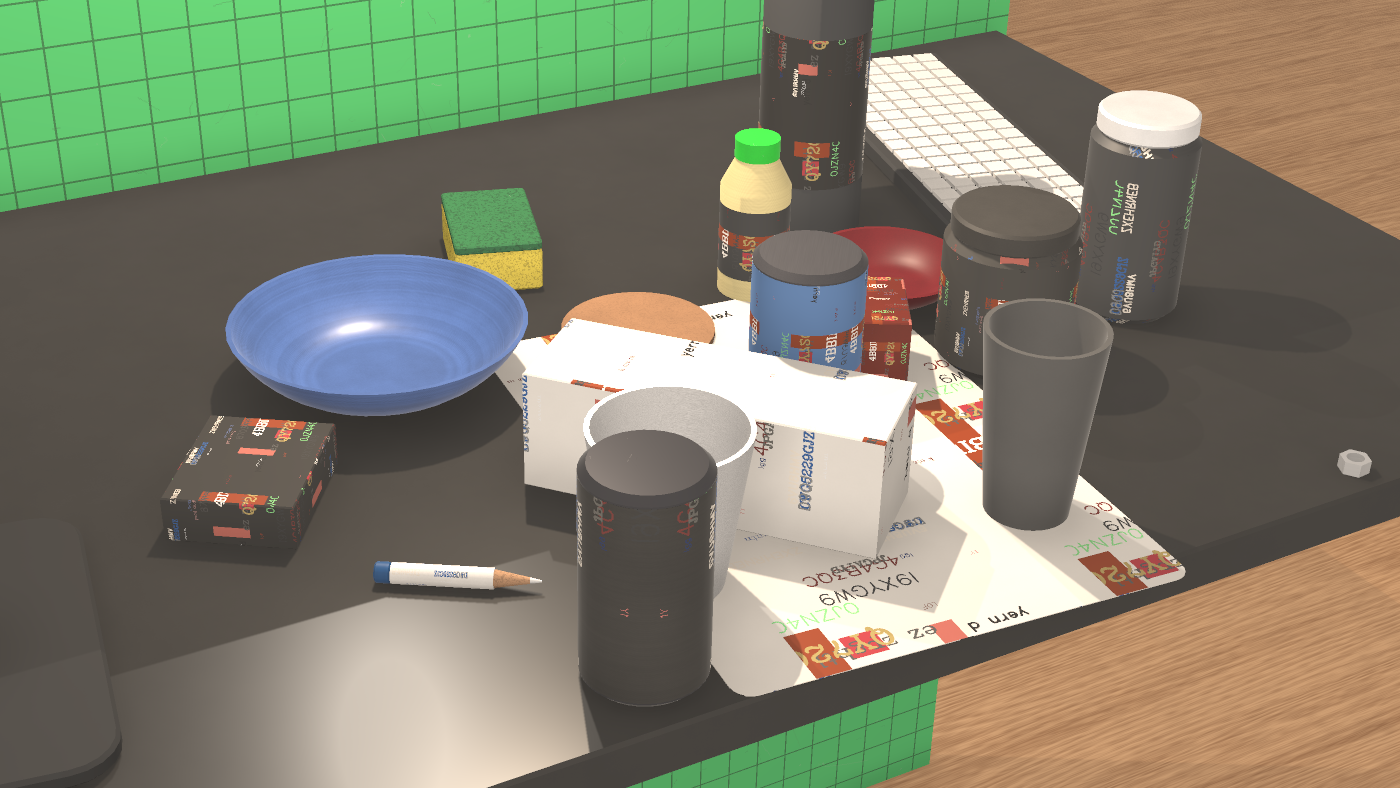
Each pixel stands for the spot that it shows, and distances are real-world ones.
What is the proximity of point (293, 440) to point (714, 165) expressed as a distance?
0.52 meters

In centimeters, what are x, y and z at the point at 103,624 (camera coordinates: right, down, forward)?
(-30.3, 11.7, 101.5)

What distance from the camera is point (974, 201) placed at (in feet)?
4.08

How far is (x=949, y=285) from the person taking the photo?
1.24 metres

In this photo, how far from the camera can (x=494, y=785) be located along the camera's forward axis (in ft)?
3.01

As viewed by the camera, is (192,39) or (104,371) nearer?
(104,371)

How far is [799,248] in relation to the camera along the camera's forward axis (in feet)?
3.72

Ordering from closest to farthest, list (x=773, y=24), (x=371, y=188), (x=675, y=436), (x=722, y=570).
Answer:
(x=675, y=436) < (x=722, y=570) < (x=773, y=24) < (x=371, y=188)

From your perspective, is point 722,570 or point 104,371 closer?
point 722,570

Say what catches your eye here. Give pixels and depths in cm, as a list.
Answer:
- nut [1354, 463]: 116.3 cm
- marker [446, 575]: 104.3 cm

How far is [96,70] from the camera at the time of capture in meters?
1.42

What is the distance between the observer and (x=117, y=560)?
1.06 meters

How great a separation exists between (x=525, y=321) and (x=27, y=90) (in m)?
0.44

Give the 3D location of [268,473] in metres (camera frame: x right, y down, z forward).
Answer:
(-0.236, 0.043, 1.091)

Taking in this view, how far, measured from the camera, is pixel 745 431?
3.373ft

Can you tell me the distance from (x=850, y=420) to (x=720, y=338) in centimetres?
24.4

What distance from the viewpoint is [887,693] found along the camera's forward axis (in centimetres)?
102.3

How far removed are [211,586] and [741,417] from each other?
29.2 cm
